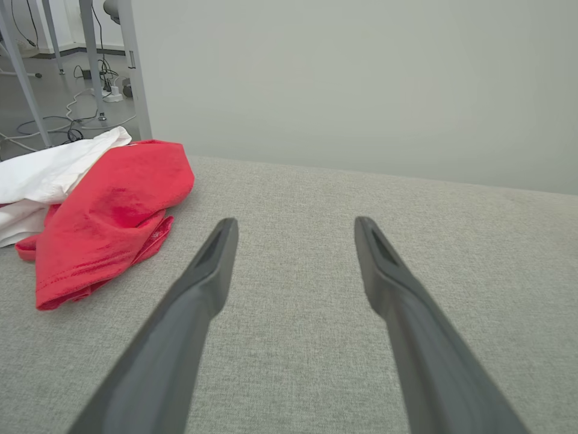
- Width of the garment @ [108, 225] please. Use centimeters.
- Something like 7.7 cm.
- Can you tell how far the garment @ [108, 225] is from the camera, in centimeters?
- About 23.1 cm.
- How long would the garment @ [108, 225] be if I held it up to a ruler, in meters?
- Best guess, 0.185 m.
